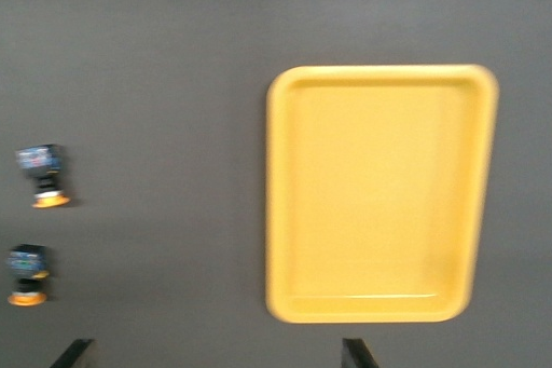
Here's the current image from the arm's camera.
### width of the yellow tray, in cm? Just the number.
26.8

